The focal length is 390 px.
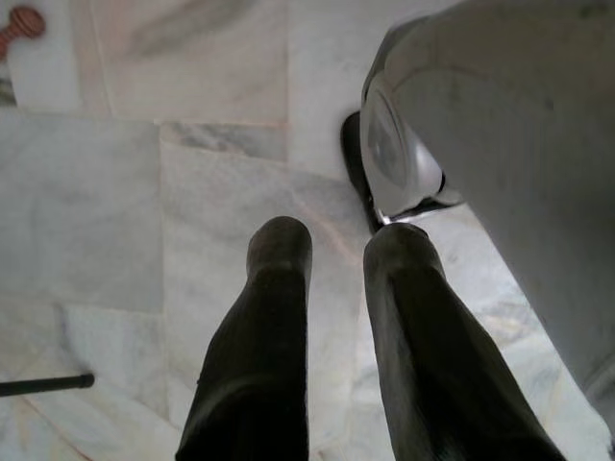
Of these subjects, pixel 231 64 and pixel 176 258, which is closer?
pixel 231 64

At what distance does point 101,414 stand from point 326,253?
55.0cm

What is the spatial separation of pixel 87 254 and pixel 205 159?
270 millimetres

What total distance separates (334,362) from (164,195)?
39.5 cm

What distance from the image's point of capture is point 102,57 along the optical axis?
0.576m

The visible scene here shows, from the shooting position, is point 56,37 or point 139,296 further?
point 139,296

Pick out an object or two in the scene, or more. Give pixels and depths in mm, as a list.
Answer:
- marble floor (97,210): 642 mm

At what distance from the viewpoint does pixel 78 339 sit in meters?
0.705

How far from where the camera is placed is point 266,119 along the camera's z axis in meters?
0.580

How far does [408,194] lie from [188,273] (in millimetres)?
494

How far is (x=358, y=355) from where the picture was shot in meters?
0.654

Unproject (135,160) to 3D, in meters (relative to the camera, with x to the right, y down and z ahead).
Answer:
(-0.282, -0.109, 0.616)

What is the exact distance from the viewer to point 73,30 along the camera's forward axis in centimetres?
56.8

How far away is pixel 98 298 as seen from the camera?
0.680 meters

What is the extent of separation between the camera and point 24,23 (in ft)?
1.802

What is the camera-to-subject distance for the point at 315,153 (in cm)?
58.7

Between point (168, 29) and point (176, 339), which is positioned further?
point (176, 339)

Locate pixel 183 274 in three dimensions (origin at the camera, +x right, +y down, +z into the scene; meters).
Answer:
(-0.218, 0.076, 0.656)
